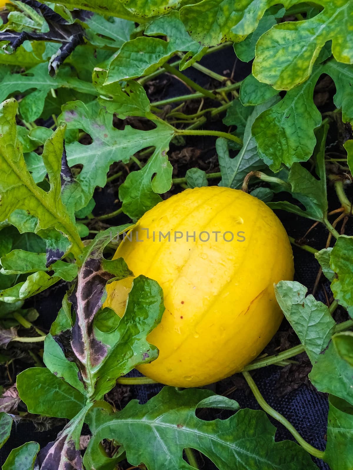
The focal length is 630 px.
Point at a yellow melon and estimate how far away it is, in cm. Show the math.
Position in the image: (208, 282)
Edge pixels: (194, 386), (219, 187)
Size in pixels = √((219 − 194)² + (386 − 187)²) = 201 px
True size ≈ 21.4 cm
Depth = focal length × true size / size in pixels = 630 × 21.4 / 201 = 67.1 cm
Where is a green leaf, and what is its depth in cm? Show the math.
Position in the image: (131, 335)
Edge pixels: (100, 397), (156, 282)
Size in pixels = √((156 − 100)² + (397 − 282)²) = 128 px
True size ≈ 13.0 cm
Depth = focal length × true size / size in pixels = 630 × 13.0 / 128 = 64.0 cm
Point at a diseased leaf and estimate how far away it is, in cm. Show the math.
Position in the image: (115, 338)
Edge pixels: (98, 398), (120, 226)
Size in pixels = √((120 − 98)² + (398 − 226)²) = 173 px
True size ≈ 18.0 cm
Depth = focal length × true size / size in pixels = 630 × 18.0 / 173 = 65.5 cm
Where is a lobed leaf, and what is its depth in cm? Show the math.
Position in the image: (305, 316)
Edge pixels: (284, 280), (324, 348)
Size in pixels = √((324 − 284)² + (348 − 280)²) = 79 px
True size ≈ 7.9 cm
Depth = focal length × true size / size in pixels = 630 × 7.9 / 79 = 63.0 cm
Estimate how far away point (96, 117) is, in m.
0.78
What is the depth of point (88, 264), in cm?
67.6
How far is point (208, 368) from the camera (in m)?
0.68
